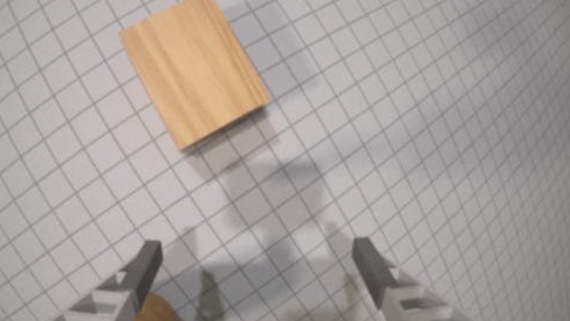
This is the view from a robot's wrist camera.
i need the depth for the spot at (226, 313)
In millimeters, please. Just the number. 189
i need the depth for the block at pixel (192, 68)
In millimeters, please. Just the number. 147
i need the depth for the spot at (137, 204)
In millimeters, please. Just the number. 174
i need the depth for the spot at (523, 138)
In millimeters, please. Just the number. 268
